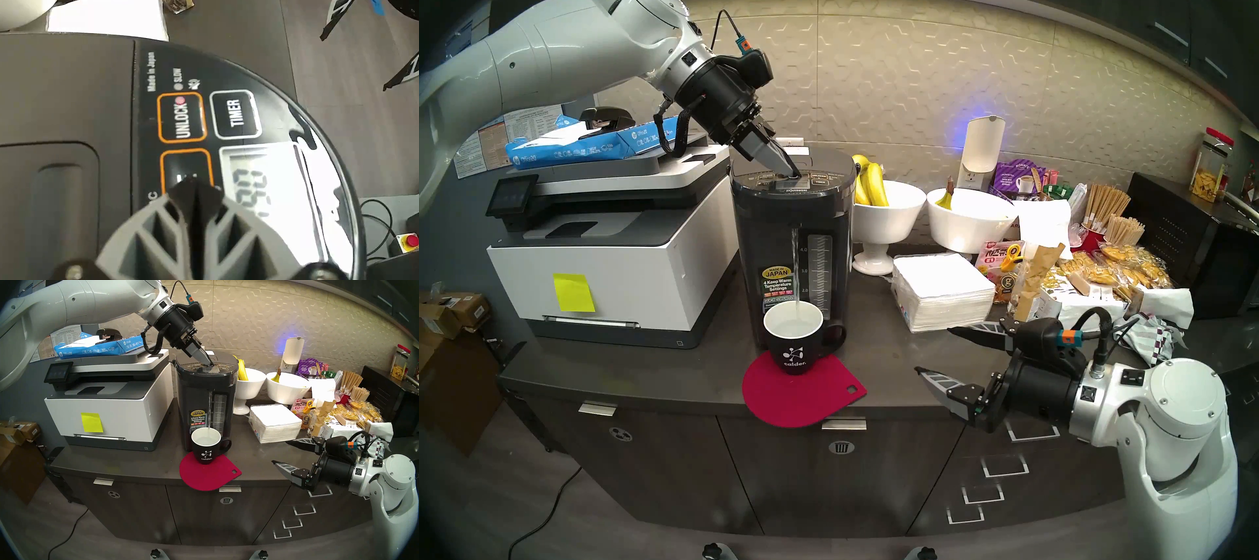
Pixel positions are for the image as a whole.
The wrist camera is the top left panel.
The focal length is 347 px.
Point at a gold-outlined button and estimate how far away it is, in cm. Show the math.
Location: (183, 172)
Opposite edges: (161, 171), (211, 165)
Apparent span = sqrt((211 - 161)**2 + (171 - 165)**2) = 50 px
Real span ~ 1.8 cm
Depth = focal length * real span / apparent span = 347 * 1.8 / 50 = 12.5 cm
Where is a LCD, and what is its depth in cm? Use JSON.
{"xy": [257, 186], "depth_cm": 12.1}
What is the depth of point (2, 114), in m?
0.133
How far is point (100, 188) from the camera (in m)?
0.117
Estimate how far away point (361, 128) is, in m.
1.411
